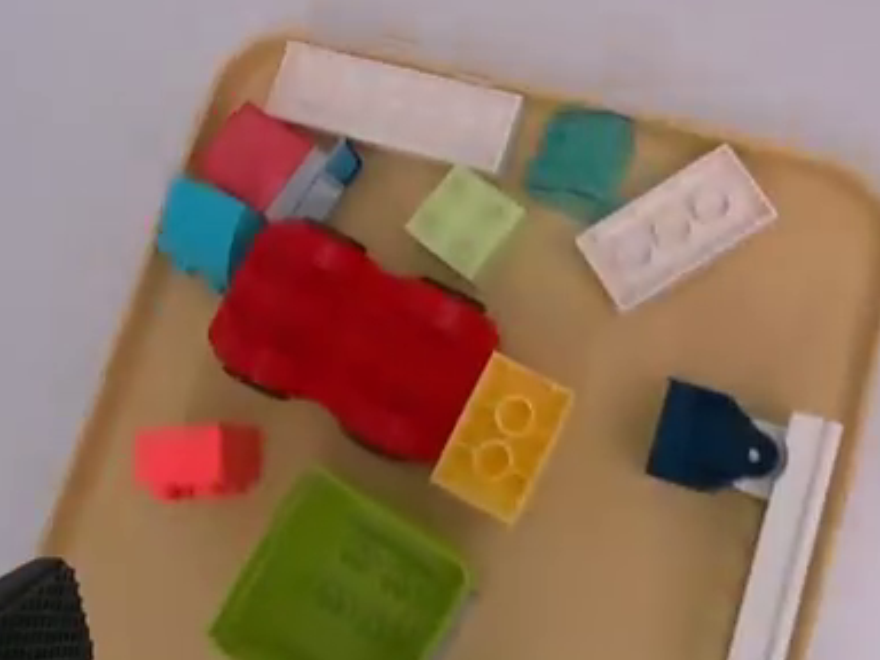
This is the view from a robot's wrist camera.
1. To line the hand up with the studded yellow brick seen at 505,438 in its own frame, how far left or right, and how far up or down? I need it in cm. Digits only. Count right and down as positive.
(-0.3, 10.8)
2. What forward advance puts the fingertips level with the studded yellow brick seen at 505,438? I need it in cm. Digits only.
17.6
